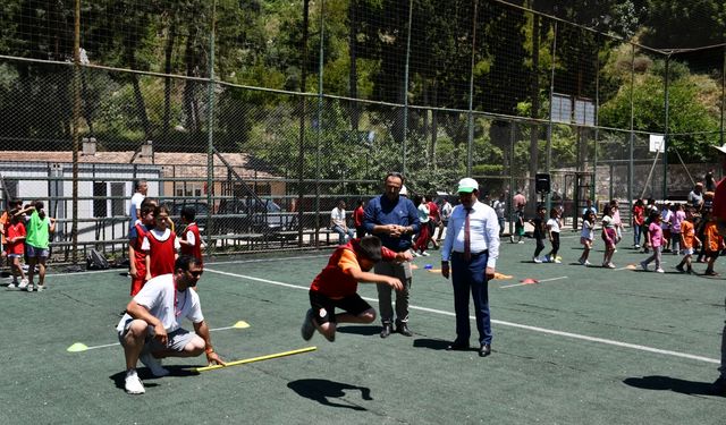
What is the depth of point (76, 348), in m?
8.516
